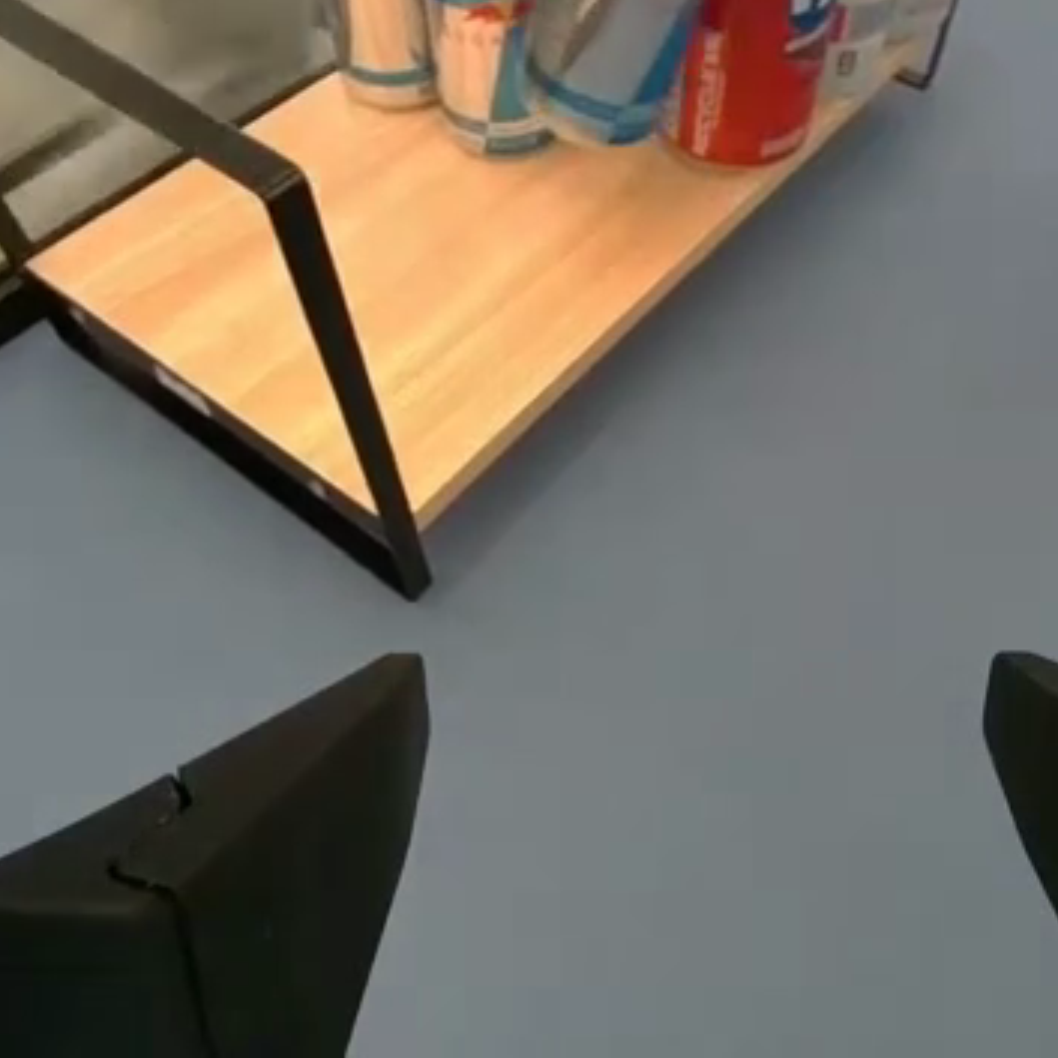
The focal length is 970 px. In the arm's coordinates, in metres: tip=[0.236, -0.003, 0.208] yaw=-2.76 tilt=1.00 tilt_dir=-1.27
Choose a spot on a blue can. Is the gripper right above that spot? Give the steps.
Blue can: pixel (612, 25)
Going straight down, the gripper lands at: (567, 1030)
Error right in the picture ≈ -0.004 m
Error up in the picture ≈ 0.288 m
Picture right, in the arm's axes = (cos(yaw), sin(yaw)) = (cos(-2.76), sin(-2.76)) = (-0.928, -0.372)
Picture up, in the arm's axes = (-sin(yaw), cos(yaw)) = (0.372, -0.928)
Move = error right × picture right + error up × picture up = -0.004 × (-0.928, -0.372) + 0.288 × (0.372, -0.928) = (0.111, -0.266) m
Goal = tip + move = (0.236, -0.003) + (0.111, -0.266) = (0.347, -0.269) m
Length of the move = √(0.111² + (-0.266)²) = 0.288 m
Lined up (within 0.02 m)? 0.288 ≥ 0.02, so no
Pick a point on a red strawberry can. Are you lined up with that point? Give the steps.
Red strawberry can: pixel (738, 118)
Going straight down, the gripper lands at: (567, 1030)
Error right in the picture ≈ 0.051 m
Error up in the picture ≈ 0.307 m
Picture right, in the arm's axes = (cos(yaw), sin(yaw)) = (cos(-2.76), sin(-2.76)) = (-0.928, -0.372)
Picture up, in the arm's axes = (-sin(yaw), cos(yaw)) = (0.372, -0.928)
Move = error right × picture right + error up × picture up = 0.051 × (-0.928, -0.372) + 0.307 × (0.372, -0.928) = (0.067, -0.304) m
Goal = tip + move = (0.236, -0.003) + (0.067, -0.304) = (0.303, -0.307) m
Length of the move = √(0.067² + (-0.304)²) = 0.311 m
Lined up (within 0.02 m)? 0.311 ≥ 0.02, so no
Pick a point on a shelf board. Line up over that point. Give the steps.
Shelf board: pixel (511, 259)
Going straight down, the gripper lands at: (567, 1030)
Error right in the picture ≈ -0.034 m
Error up in the picture ≈ 0.249 m
Picture right, in the arm's axes = (cos(yaw), sin(yaw)) = (cos(-2.76), sin(-2.76)) = (-0.928, -0.372)
Picture up, in the arm's axes = (-sin(yaw), cos(yaw)) = (0.372, -0.928)
Move = error right × picture right + error up × picture up = -0.034 × (-0.928, -0.372) + 0.249 × (0.372, -0.928) = (0.124, -0.218) m
Goal = tip + move = (0.236, -0.003) + (0.124, -0.218) = (0.360, -0.221) m
Length of the move = √(0.124² + (-0.218)²) = 0.251 m
Already lined up (within 0.02 m)? 0.251 ≥ 0.02, so no
